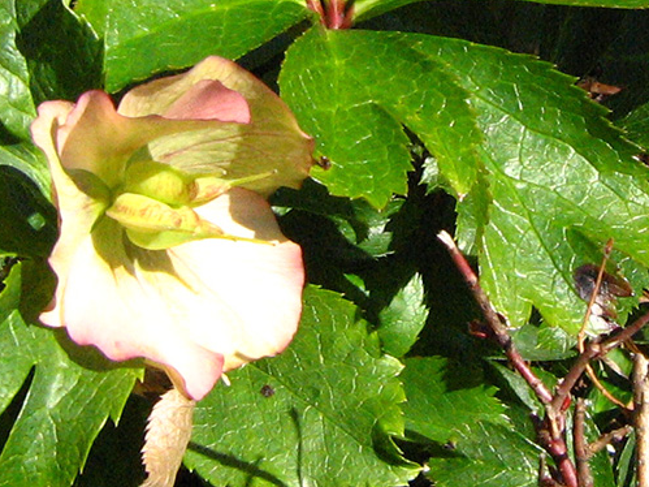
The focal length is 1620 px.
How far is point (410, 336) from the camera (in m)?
0.411
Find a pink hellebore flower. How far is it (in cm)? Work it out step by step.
Position in the image: (174, 222)
Endpoints: (167, 80), (186, 395)
Span in the image = sqrt((186 - 167)^2 + (395 - 80)^2) = 316 px
Actual span: about 6.6 cm
Depth = focal length * actual span / span in the image = 1620 * 6.6 / 316 = 33.8 cm
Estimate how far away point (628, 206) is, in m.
0.384
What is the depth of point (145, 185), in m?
0.335
